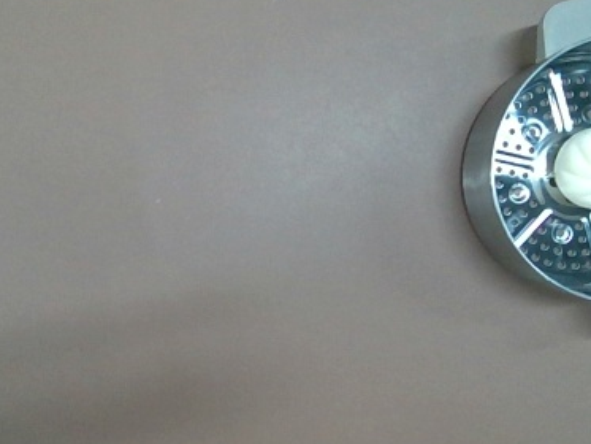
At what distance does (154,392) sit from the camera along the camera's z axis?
2.011 ft

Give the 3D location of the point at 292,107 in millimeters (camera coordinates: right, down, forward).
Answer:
(-4, -113, 614)

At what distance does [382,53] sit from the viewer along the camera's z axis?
2.029ft

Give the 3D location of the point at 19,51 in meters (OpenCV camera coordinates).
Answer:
(-0.274, -0.169, 0.596)

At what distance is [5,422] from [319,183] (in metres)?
0.41

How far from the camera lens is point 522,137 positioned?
24.73 inches

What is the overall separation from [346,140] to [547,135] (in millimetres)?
198

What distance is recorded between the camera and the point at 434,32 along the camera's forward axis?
621 mm

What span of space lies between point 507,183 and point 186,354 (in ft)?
1.20

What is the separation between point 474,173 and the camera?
591 mm

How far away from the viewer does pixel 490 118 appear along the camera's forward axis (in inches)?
23.18

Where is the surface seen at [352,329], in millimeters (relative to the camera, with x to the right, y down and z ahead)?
(57, 109, 623)

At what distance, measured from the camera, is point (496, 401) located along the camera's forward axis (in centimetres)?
63.5

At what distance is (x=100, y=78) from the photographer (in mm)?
602

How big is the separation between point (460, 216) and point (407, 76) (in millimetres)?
147

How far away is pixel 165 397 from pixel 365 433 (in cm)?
20.9

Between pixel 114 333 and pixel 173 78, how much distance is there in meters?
0.26

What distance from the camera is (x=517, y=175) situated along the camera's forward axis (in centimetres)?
62.9
